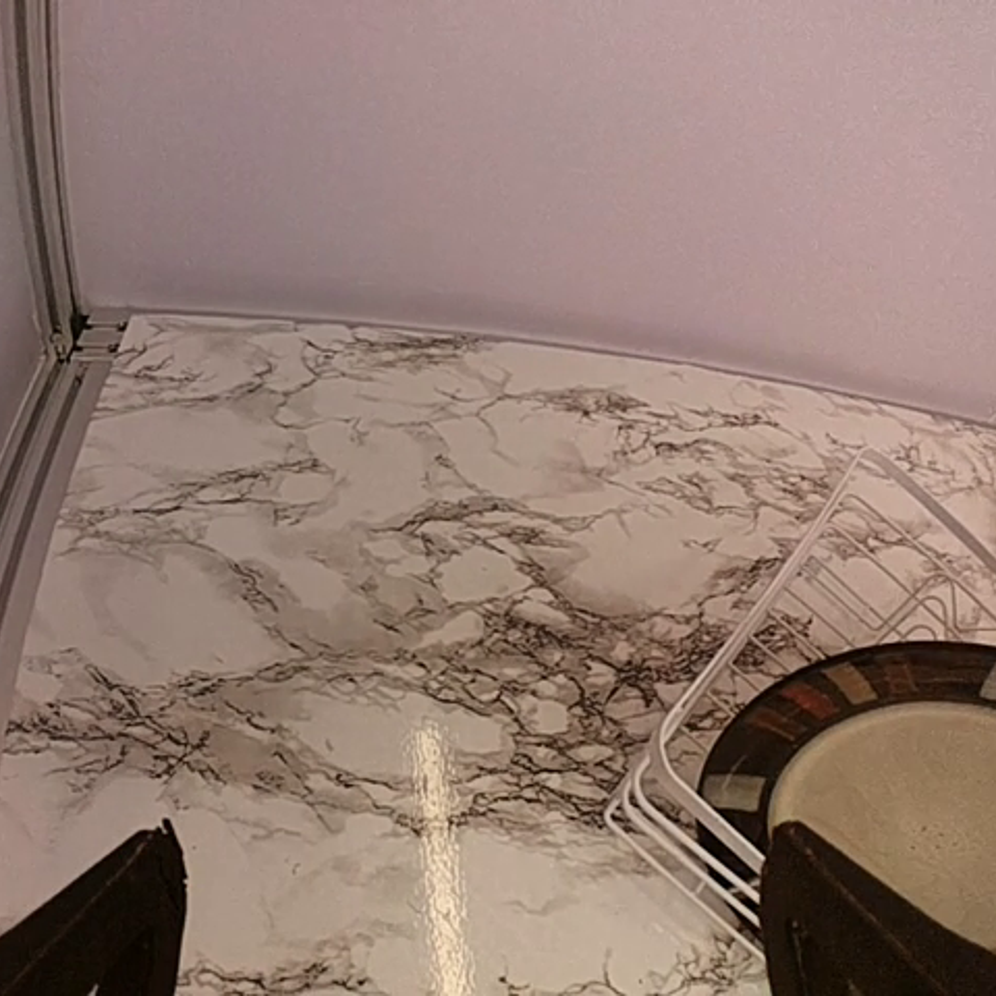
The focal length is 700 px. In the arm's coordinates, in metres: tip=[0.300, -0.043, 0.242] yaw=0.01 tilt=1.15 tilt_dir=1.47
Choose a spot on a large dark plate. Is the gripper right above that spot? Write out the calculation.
Large dark plate: pixel (858, 683)
Where the gripper would land: (357, 963)
Gap right in the image: about 0.168 m
Gap up in the image: about 0.079 m
Image right, in the arm's axes = (cos(yaw), sin(yaw)) = (cos(0.01), sin(0.01)) = (1.000, 0.010)
Image up, in the arm's axes = (-sin(yaw), cos(yaw)) = (-0.010, 1.000)
Move = gap right * image right + gap up * image up = 0.168 * (1.000, 0.010) + 0.079 * (-0.010, 1.000) = (0.167, 0.081) m
New position = tip + move = (0.300, -0.043) + (0.167, 0.081) = (0.467, 0.038) m
Distance to move = sqrt(0.167^2 + 0.081^2) = 0.186 m
Lined up (within 0.02 m)? 0.186 >= 0.02, so no
